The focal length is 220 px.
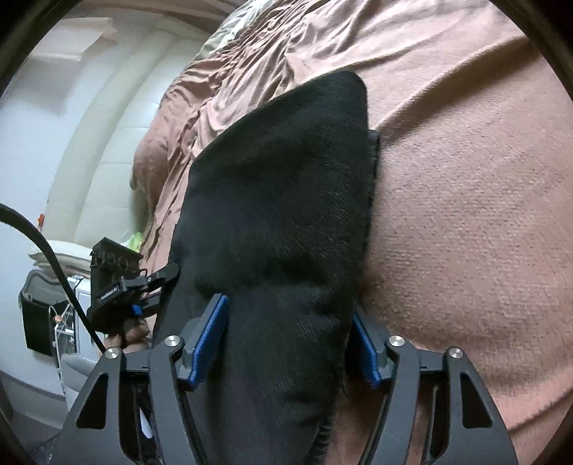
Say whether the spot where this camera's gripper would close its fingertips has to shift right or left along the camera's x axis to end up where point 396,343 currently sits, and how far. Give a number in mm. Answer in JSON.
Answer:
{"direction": "right", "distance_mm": 42}

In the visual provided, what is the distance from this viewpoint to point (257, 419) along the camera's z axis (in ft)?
0.29

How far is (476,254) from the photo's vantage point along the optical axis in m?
0.07

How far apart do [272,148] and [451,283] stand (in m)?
0.11

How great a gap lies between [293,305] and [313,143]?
0.246 feet

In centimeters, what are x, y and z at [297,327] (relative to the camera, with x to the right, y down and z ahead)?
(0.6, 3.6, 9.1)

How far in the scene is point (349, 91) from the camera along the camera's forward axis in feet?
0.30

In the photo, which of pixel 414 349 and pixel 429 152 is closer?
pixel 414 349

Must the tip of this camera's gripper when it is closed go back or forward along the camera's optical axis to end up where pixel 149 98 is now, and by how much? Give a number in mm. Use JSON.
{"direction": "forward", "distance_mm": 795}

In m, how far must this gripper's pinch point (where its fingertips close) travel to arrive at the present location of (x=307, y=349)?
0.04

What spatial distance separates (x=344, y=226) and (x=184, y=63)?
1636mm

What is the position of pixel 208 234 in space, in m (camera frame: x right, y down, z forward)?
(-0.052, -0.005, 0.152)

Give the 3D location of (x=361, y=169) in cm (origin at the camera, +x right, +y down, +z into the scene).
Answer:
(3.4, -3.1, 9.0)

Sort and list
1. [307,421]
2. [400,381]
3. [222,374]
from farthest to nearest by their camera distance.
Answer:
[222,374] > [307,421] > [400,381]

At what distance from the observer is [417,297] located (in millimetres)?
85

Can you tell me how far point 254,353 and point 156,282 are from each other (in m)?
0.14

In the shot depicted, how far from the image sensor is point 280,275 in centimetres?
10.5

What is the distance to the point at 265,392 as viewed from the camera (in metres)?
0.09

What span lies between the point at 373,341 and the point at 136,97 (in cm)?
145.5

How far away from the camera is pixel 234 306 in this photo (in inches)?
4.76

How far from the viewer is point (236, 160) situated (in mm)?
138

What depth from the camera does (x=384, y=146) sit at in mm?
112

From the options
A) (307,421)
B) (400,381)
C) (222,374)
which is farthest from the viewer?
(222,374)

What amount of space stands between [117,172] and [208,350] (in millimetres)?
1194

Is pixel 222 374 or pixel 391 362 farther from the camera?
pixel 222 374

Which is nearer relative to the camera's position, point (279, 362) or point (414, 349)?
point (414, 349)

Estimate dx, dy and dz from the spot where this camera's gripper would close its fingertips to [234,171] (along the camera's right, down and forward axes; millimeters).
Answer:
(-33, -82, 11)
